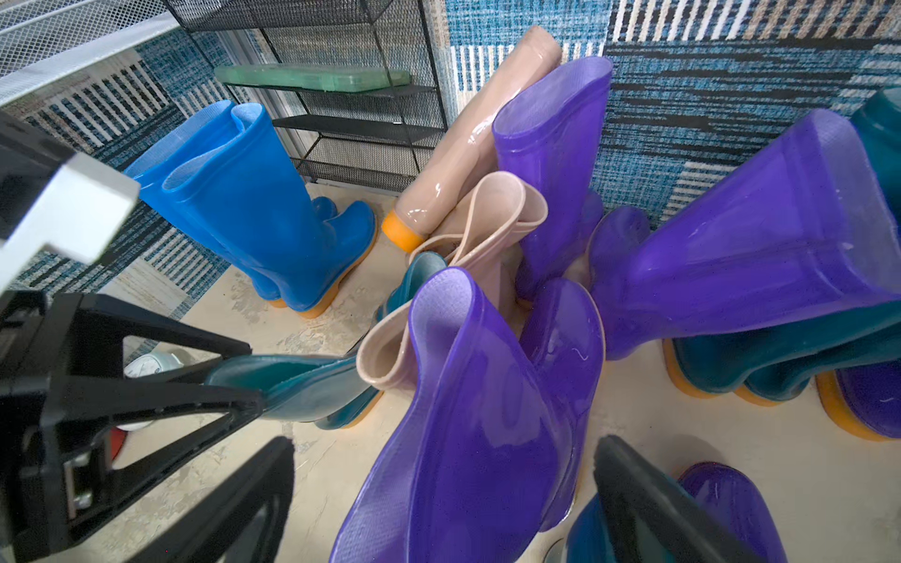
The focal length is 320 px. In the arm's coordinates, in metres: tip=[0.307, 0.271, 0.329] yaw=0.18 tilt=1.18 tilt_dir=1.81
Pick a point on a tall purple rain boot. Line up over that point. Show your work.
Tall purple rain boot: pixel (780, 249)
Going straight down, the gripper lands at: (472, 505)
Gap right in the image ≈ 0.218 m
Gap up in the image ≈ 0.133 m
Image right, in the arm's axes = (cos(yaw), sin(yaw)) = (cos(0.18), sin(0.18)) = (0.984, 0.179)
Image up, in the arm's axes = (-sin(yaw), cos(yaw)) = (-0.179, 0.984)
Move = gap right × image right + gap up × image up = 0.218 × (0.984, 0.179) + 0.133 × (-0.179, 0.984) = (0.191, 0.170) m
Goal = tip + move = (0.307, 0.271) + (0.191, 0.170) = (0.498, 0.441) m
Distance to move = √(0.191² + 0.170²) = 0.256 m
Lined up before moving (within 0.02 m)? 0.256 ≥ 0.02, so no
